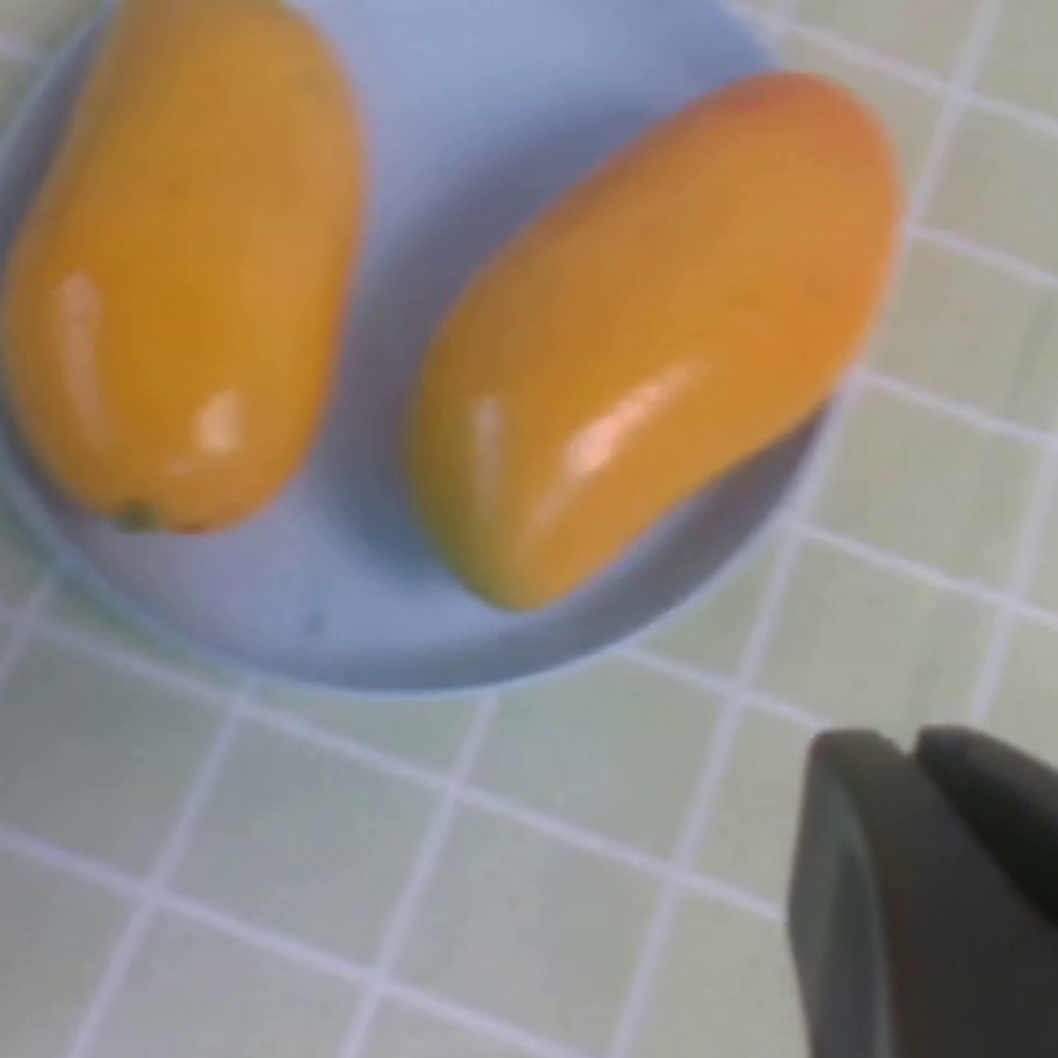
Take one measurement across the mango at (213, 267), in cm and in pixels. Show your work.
Actual size ~ 6.5 cm
Opposite edges: (26, 222), (349, 300)
Apparent size = sqrt((349 - 26)**2 + (300 - 222)**2) = 332 px
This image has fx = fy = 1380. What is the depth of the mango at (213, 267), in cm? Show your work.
Distance from the camera = focal length * actual size / apparent size = 1380 * 6.5 / 332 = 27.0 cm
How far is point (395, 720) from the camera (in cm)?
29.2
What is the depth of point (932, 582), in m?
0.312
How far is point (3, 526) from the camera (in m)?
0.296
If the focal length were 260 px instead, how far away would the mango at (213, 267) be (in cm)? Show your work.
Distance from the camera = focal length * actual size / apparent size = 260 * 6.5 / 332 = 5.1 cm
